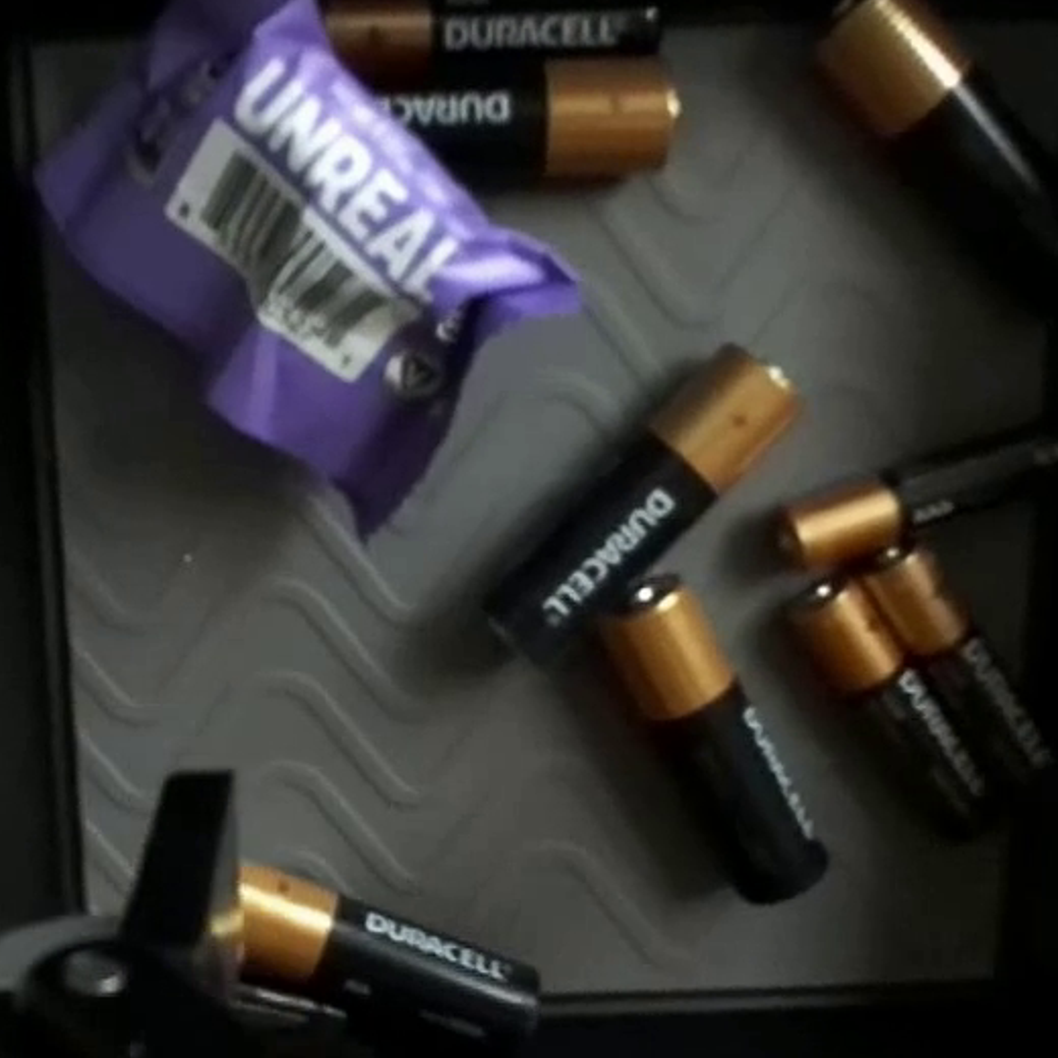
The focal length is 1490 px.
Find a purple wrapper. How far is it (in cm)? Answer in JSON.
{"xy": [253, 208], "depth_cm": 17.1}
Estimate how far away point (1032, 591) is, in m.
0.210
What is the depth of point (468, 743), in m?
0.216
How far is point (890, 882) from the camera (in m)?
0.221
